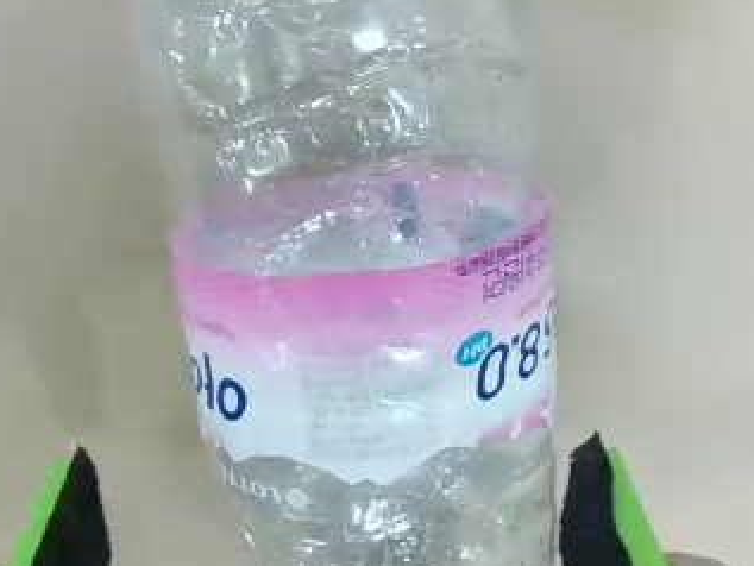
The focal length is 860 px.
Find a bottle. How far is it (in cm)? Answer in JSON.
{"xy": [343, 265], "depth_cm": 10.3}
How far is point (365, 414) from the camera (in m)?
0.110
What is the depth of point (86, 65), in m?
0.141
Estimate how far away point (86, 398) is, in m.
0.159
